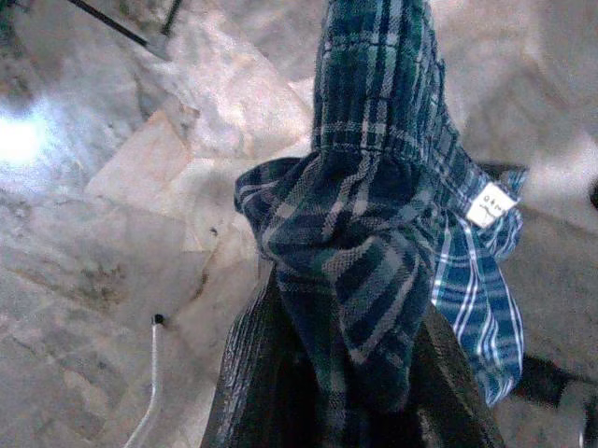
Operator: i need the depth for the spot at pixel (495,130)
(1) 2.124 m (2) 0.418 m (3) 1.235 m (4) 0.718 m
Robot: 4
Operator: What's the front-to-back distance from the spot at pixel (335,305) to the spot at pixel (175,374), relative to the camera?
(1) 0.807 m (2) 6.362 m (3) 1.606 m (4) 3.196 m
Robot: 1
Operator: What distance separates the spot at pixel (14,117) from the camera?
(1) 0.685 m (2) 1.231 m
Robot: 2
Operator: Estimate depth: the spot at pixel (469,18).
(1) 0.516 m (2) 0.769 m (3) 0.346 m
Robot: 2
